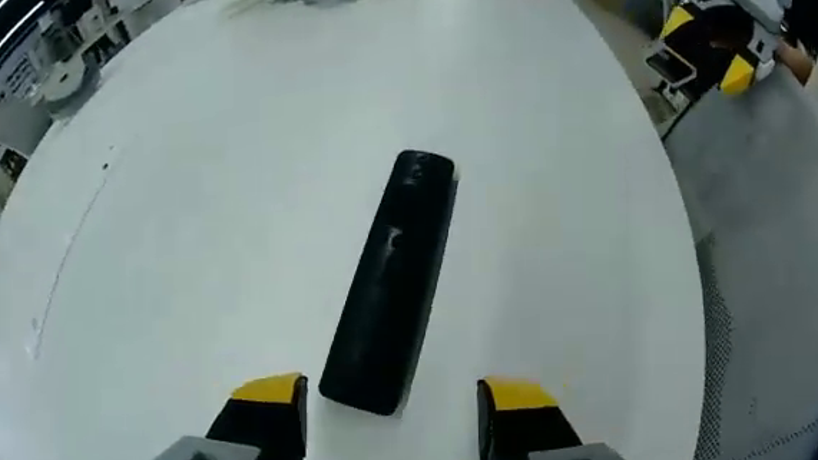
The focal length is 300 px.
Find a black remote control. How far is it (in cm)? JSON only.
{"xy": [391, 278], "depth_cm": 15.3}
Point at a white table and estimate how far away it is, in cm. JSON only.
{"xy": [179, 146], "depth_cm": 22.6}
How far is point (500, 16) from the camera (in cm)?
36.0
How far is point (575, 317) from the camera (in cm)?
15.2
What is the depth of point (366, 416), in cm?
13.0
